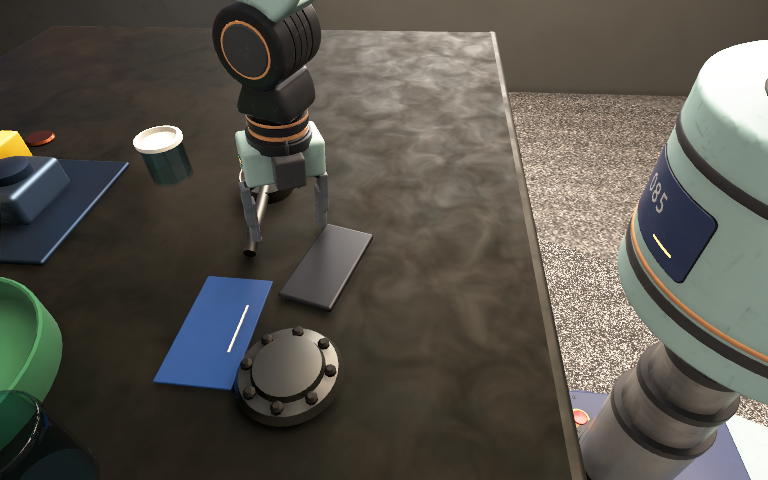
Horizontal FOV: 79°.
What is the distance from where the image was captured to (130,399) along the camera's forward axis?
1.459 ft

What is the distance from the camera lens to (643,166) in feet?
7.079

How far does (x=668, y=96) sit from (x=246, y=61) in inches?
114.44

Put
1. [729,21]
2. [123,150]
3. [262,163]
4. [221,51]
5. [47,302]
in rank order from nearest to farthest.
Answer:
[221,51] → [262,163] → [47,302] → [123,150] → [729,21]

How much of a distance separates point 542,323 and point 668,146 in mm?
248

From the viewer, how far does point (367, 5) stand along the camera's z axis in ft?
8.123

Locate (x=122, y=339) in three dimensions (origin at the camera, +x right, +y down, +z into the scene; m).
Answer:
(-0.277, 0.105, 0.495)

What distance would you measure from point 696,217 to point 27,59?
51.75 inches

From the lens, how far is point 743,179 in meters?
0.407

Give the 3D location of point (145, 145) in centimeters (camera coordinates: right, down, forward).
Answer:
(-33.8, -13.4, 66.2)

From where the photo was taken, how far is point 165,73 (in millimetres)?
981

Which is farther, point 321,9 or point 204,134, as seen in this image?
point 321,9

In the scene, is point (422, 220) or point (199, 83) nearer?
point (422, 220)

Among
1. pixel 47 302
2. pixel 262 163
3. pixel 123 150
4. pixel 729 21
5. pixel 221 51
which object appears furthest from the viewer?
pixel 729 21

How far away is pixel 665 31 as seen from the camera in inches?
95.25

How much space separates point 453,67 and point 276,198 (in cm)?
53.1

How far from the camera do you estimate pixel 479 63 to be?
0.985m

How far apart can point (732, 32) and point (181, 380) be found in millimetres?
3020

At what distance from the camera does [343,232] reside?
598 mm

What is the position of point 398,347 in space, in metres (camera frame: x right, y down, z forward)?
(0.015, 0.111, 0.481)

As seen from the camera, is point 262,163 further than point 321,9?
No

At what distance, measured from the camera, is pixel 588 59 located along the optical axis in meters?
2.554

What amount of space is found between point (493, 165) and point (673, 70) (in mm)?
2456
